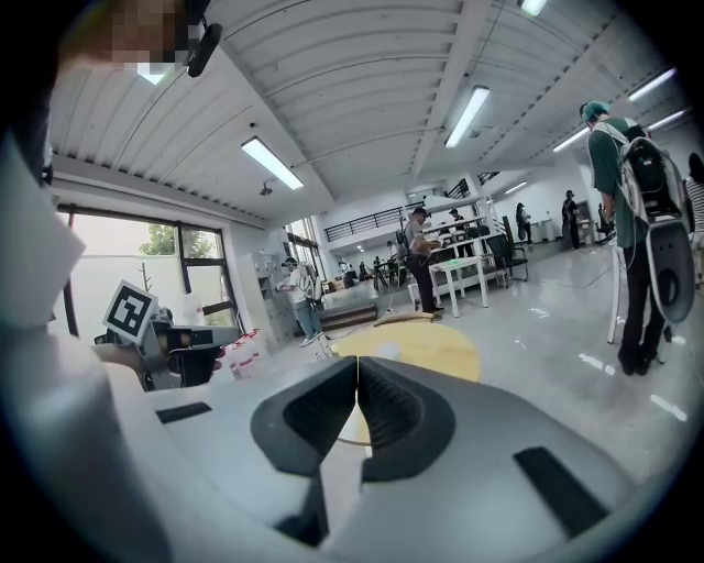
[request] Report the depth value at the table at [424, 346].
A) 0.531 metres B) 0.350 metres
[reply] A
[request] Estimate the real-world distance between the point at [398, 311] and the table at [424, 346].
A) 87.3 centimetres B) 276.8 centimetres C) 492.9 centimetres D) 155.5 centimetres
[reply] B
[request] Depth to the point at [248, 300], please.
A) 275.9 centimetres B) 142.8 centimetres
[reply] A
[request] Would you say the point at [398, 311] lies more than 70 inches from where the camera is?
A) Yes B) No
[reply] A
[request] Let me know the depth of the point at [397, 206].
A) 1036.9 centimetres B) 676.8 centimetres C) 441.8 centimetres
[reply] C
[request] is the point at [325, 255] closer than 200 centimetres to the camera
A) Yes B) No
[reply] B
